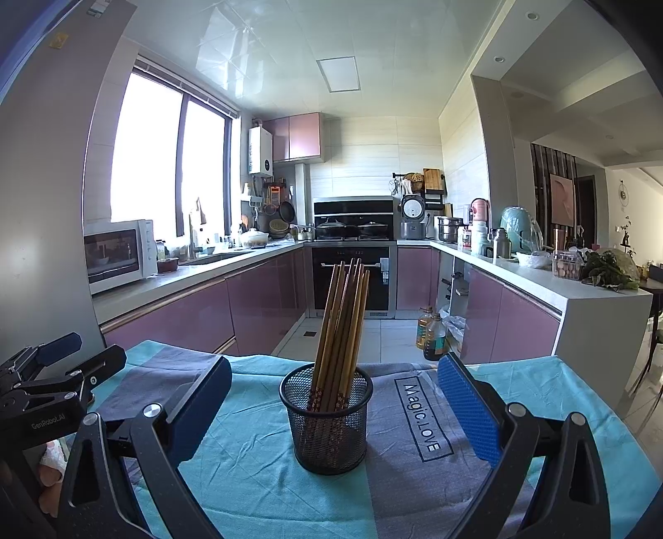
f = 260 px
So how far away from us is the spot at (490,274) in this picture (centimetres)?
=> roughly 100.5 cm
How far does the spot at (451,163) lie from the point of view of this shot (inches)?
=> roughly 89.2 in
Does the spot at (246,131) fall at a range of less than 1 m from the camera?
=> no
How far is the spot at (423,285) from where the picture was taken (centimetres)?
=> roughly 239.3 cm
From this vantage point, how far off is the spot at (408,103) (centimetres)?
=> roughly 210.3 cm
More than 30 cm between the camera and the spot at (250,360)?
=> yes
